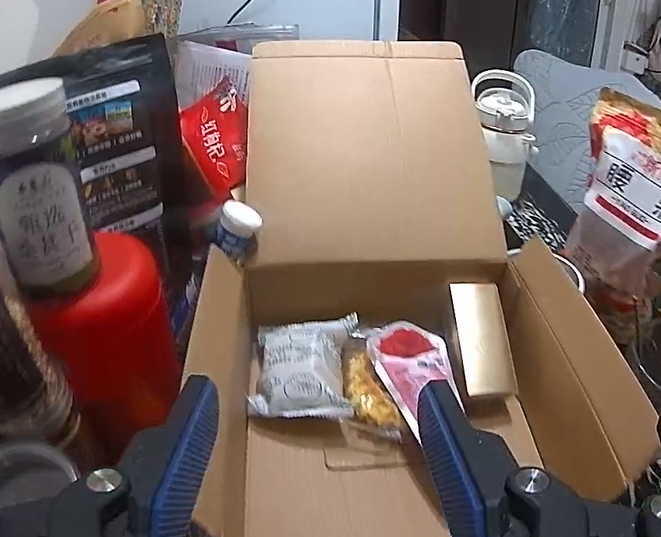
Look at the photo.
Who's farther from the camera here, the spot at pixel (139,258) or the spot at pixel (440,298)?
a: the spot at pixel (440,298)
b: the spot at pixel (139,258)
a
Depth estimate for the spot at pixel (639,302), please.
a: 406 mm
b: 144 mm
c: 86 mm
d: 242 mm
a
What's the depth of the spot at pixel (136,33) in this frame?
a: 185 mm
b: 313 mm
b
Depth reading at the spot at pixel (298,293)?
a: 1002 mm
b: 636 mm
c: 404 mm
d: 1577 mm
c
